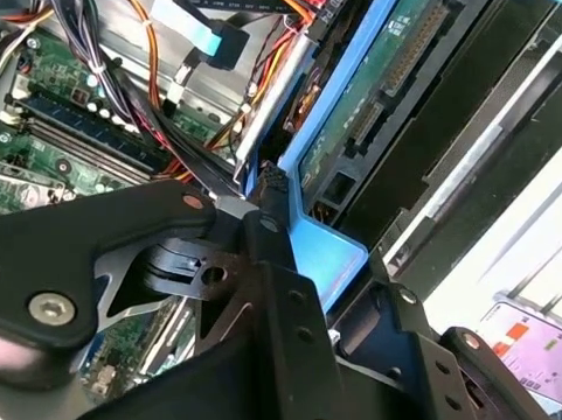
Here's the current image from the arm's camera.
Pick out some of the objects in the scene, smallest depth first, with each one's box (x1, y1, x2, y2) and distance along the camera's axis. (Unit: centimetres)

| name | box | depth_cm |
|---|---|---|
| green circuit board | [19, 30, 220, 142] | 30.7 |
| black memory slot | [14, 89, 171, 175] | 31.6 |
| black memory slot | [25, 117, 152, 184] | 31.9 |
| green circuit board | [102, 314, 153, 366] | 42.1 |

